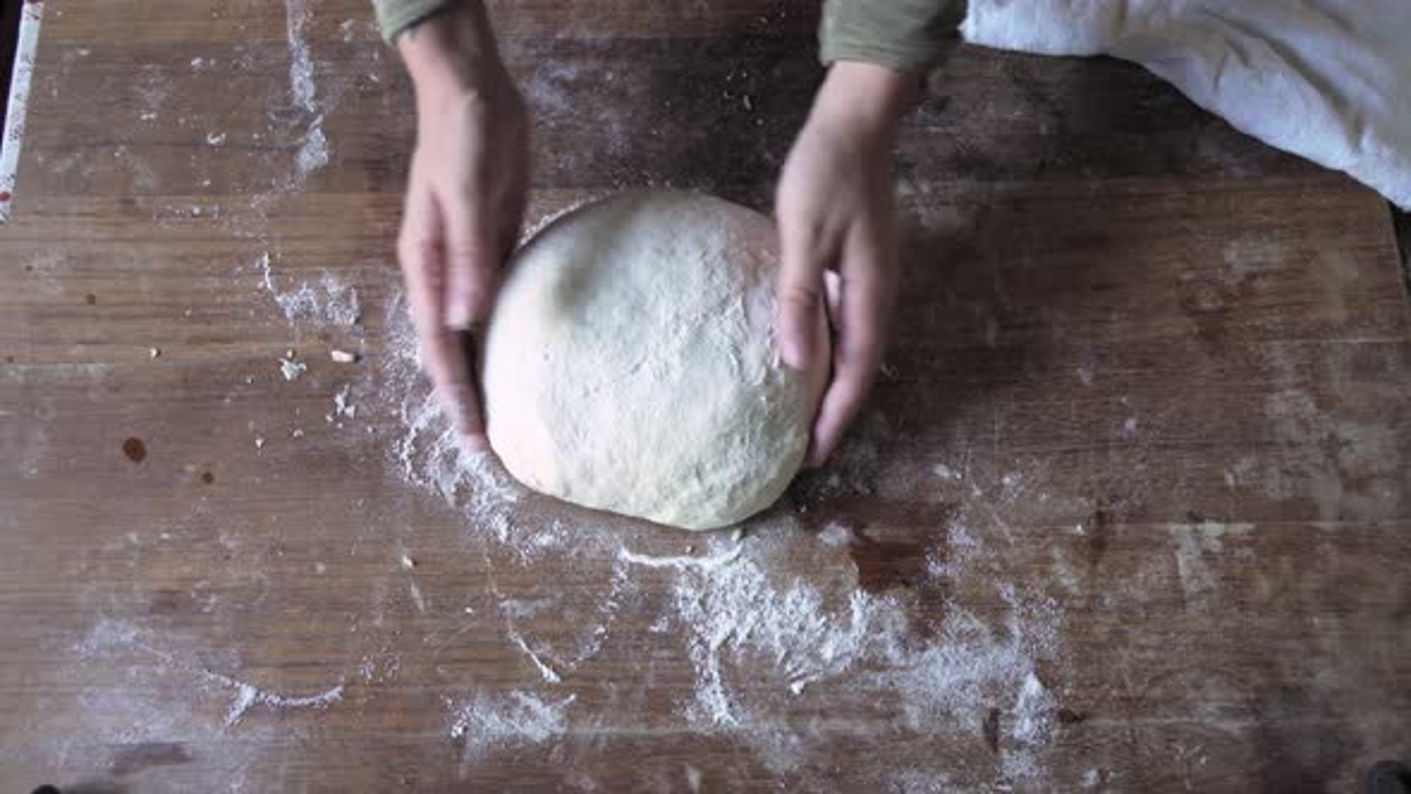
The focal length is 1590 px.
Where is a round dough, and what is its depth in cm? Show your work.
Location: (649, 362)
Endpoints: (579, 209), (721, 524)
Size in the image = √((721 - 579)² + (524 - 209)²) = 346 px
True size ≈ 22.0 cm
Distance from the camera = focal length × true size / size in the image = 1590 × 22.0 / 346 = 101.1 cm
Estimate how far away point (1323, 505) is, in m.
1.08
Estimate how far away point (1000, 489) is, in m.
1.10
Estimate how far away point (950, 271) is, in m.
1.15
